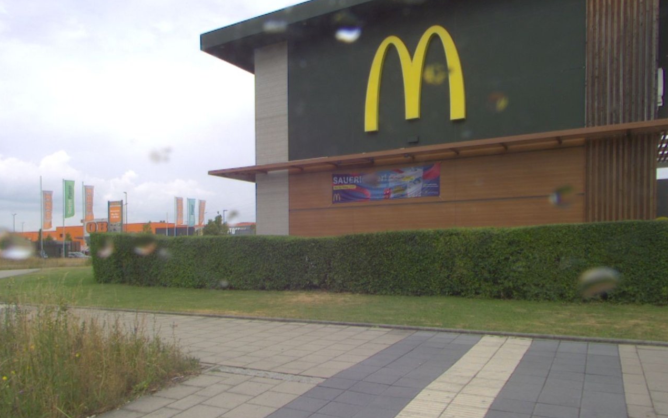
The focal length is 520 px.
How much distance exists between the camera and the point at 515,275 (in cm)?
1030

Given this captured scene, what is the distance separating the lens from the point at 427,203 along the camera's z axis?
691 inches

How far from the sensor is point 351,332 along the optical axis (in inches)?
286

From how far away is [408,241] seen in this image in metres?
11.4

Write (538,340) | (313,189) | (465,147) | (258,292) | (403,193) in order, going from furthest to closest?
(313,189), (403,193), (465,147), (258,292), (538,340)

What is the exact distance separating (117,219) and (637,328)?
62.5 meters

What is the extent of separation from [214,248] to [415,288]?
5708mm

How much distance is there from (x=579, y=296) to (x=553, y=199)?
6512 mm

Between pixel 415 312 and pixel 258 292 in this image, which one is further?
pixel 258 292

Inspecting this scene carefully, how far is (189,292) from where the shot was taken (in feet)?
43.0

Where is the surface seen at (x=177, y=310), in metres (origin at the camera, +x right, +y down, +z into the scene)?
(-3.01, 1.87, 9.59)

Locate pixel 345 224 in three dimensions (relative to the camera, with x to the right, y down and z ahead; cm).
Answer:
(37, 53, 1888)

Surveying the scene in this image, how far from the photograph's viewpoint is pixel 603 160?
1528cm

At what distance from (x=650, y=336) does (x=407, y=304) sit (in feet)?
14.0

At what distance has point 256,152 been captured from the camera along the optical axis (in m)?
20.8

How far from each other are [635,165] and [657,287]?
6.58 meters

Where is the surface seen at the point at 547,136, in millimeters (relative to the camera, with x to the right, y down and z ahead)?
(5814, -1864, 15059)

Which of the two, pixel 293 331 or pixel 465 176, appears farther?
pixel 465 176

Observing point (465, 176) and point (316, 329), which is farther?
point (465, 176)

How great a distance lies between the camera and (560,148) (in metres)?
15.8

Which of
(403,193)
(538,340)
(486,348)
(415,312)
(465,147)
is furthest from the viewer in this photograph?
(403,193)

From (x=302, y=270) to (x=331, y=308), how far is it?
315 cm

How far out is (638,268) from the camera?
9456 millimetres
